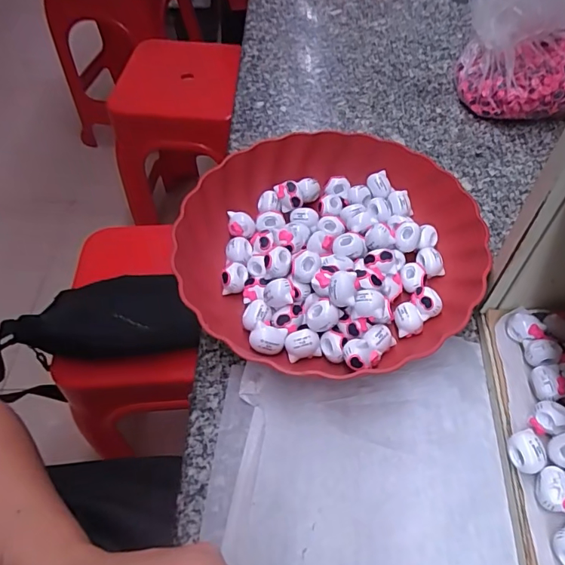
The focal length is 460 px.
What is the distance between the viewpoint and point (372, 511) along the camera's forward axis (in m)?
0.28

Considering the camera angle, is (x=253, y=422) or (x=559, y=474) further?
(x=253, y=422)

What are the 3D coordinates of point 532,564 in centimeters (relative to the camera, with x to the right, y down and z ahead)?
(14.8, 16.7, 25.1)

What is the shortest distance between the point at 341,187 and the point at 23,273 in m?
1.39

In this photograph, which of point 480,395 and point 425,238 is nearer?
point 480,395

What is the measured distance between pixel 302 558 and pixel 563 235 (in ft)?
0.83

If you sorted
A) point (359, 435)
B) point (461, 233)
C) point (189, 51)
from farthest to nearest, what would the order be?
1. point (189, 51)
2. point (461, 233)
3. point (359, 435)

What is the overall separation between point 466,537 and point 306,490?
0.10 metres

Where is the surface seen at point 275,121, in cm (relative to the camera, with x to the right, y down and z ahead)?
(-0.4, -18.3, 53.4)

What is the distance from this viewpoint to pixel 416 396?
0.33 meters

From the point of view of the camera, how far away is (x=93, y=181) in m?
1.46

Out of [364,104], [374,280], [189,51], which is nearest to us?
[374,280]

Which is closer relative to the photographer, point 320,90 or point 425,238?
point 425,238

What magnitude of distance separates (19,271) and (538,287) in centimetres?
157.6

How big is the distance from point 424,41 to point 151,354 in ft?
1.84

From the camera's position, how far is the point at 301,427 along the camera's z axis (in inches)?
12.57

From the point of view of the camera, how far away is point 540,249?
0.28 meters

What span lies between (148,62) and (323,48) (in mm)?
653

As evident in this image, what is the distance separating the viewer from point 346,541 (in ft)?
0.91

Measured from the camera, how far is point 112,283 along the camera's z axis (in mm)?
680

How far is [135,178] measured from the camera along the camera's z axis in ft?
3.99

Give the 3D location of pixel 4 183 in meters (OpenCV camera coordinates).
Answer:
(-0.873, -0.313, 1.619)

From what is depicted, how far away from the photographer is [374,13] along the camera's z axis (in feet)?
2.22
